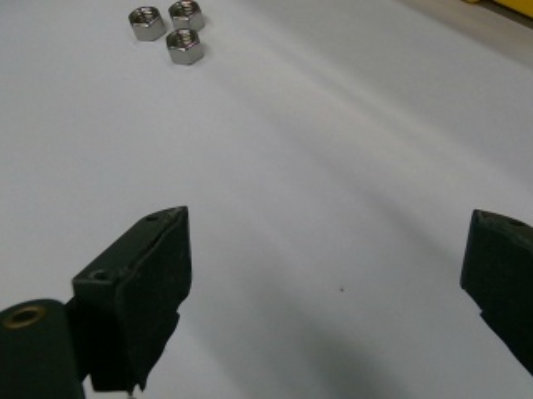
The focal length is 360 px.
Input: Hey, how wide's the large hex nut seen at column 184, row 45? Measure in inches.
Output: around 0.8in
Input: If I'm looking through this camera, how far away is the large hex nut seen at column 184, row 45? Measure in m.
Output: around 0.231m
